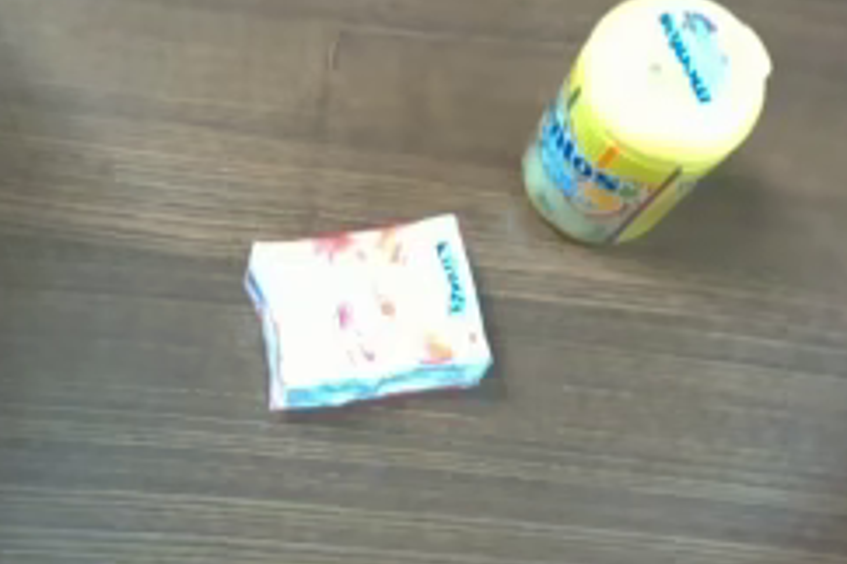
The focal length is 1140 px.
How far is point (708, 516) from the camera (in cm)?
38.9
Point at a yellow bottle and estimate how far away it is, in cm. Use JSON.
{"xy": [656, 113], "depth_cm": 34.3}
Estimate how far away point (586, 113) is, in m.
0.36
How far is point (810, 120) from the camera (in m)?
0.46
